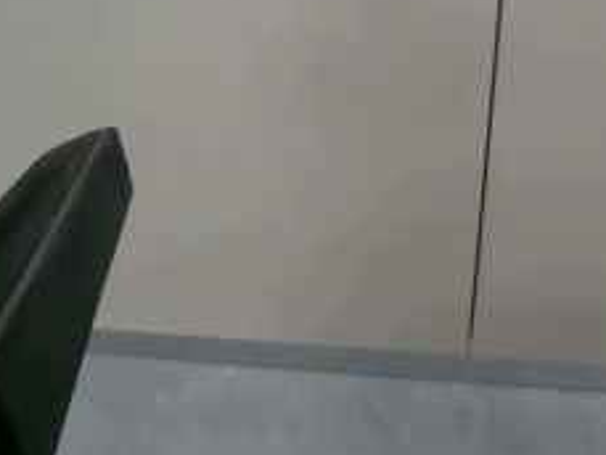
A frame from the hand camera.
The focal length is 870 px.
Input: What's the range from the camera to pixel x=596, y=443? Round it. Say it as you would aloud.
Output: Seventy-nine centimetres.
Input: Report the depth difference of pixel x=448, y=339 with respect to pixel x=265, y=173. Round it. Say it as you would aloud.
Output: Ten centimetres.
Input: Say which is more distant from the camera: pixel x=467, y=382 or pixel x=271, y=136.
Output: Pixel x=467, y=382.
Input: If I'm looking through this camera, how far away is pixel x=485, y=210? Round it. Say it as you would aloud.
Output: Sixty-two centimetres.
Input: depth of pixel x=258, y=96
Round it. Say it as you would aloud.
Output: Fifty-eight centimetres.
